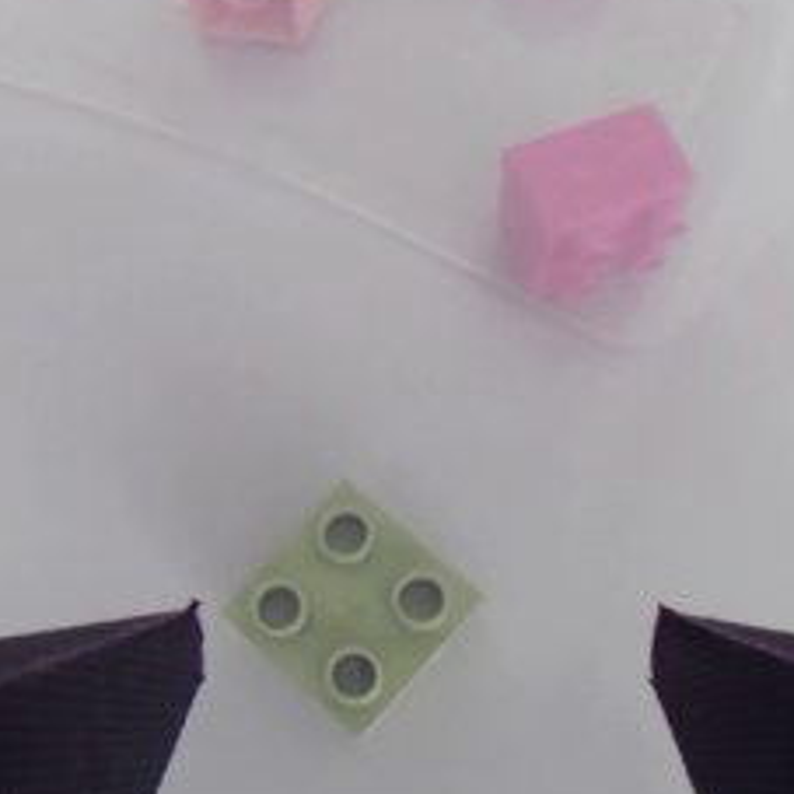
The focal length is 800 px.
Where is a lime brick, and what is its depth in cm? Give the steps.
Pixel: (358, 606)
Endpoints: (280, 542), (423, 671)
Size in the image = √((423 - 280)² + (671 - 542)²) = 193 px
Real size ≈ 3.1 cm
Depth = focal length · real size / size in the image = 800 · 3.1 / 193 = 12.8 cm
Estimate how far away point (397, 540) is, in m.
0.128
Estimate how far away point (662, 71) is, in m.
0.187
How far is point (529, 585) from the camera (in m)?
0.145
